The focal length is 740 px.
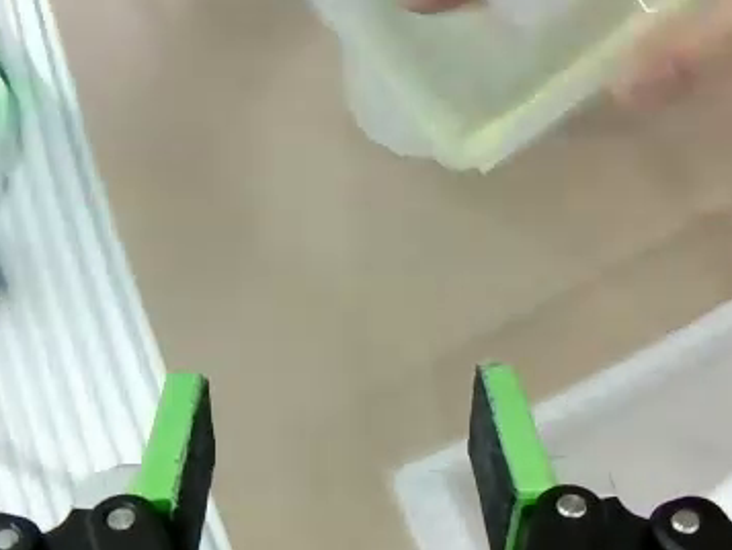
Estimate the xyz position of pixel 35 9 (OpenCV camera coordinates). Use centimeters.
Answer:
(-37.7, -30.2, 75.3)

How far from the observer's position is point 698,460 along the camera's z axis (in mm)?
377

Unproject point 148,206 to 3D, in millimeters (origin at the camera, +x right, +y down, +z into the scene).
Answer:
(-150, -47, 494)

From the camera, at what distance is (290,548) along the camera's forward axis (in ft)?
1.40

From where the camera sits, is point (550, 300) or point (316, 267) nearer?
point (550, 300)

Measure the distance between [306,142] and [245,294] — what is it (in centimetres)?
10.5

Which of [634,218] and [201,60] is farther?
[201,60]

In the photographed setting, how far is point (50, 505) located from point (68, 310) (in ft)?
0.61

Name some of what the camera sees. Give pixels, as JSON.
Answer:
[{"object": "jug", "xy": [511, 25]}]

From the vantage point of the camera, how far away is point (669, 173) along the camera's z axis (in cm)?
41.1

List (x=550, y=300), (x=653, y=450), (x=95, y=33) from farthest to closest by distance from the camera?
1. (x=95, y=33)
2. (x=550, y=300)
3. (x=653, y=450)

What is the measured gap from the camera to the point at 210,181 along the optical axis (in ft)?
1.59

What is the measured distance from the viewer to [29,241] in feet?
2.25

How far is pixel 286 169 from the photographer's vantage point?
47.2 centimetres

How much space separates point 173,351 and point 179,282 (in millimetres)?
46

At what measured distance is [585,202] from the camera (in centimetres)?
42.1

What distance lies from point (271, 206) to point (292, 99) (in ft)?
0.24

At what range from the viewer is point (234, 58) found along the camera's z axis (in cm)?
49.7
